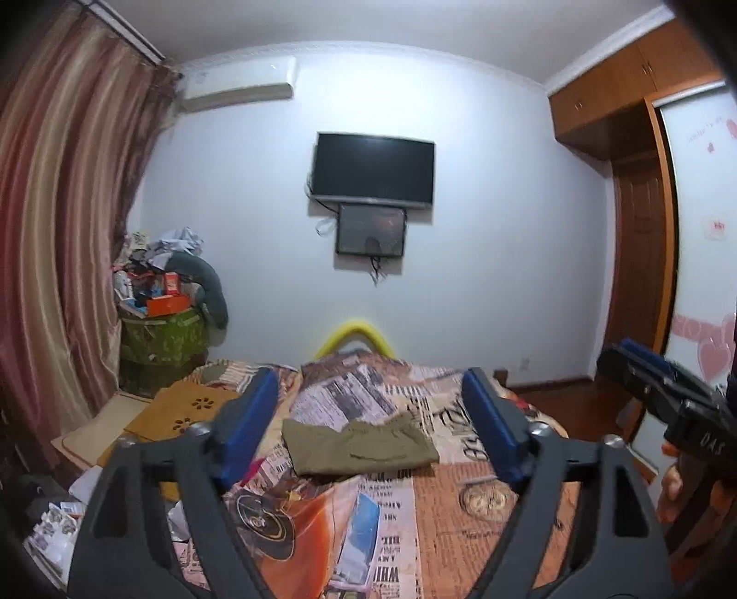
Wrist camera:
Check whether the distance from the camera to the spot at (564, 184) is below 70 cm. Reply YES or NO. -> NO.
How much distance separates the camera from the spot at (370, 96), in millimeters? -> 1498 mm.
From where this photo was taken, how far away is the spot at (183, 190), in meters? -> 1.507 m.
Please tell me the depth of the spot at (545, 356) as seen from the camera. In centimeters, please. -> 188.5 cm.
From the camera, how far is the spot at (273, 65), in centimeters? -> 128.5 cm.
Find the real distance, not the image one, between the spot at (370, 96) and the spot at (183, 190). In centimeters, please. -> 139.0 cm.
